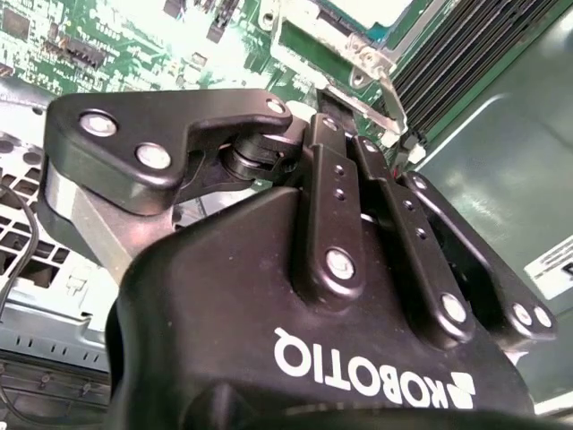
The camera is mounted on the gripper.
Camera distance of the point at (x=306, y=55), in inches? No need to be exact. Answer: Looks like 7 in.
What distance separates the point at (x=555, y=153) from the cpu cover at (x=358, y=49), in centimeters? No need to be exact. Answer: It's about 10 cm.
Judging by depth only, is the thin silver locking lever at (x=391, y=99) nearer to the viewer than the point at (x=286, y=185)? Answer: no
